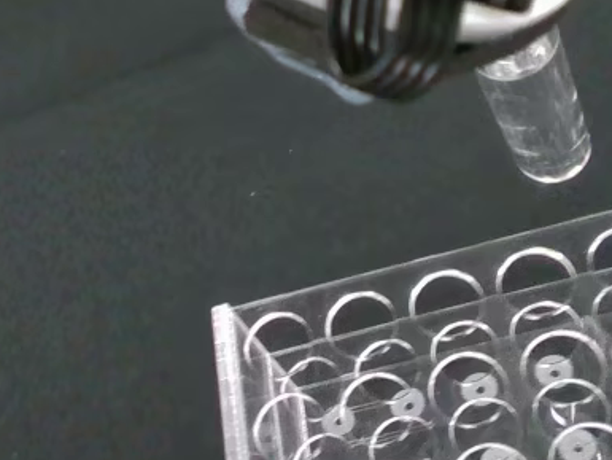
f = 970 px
Query: From the camera, how far is the spot at 598,295?
(a) 26 inches
(b) 12 inches
Result: (b) 12 inches
Query: For this image, is the camera closer to the spot at 584,371 or not, when compared with the spot at 124,113?
(a) Yes
(b) No
Result: (a) Yes
Query: i need the depth for the spot at 18,209
(a) 16 inches
(b) 10 inches
Result: (a) 16 inches
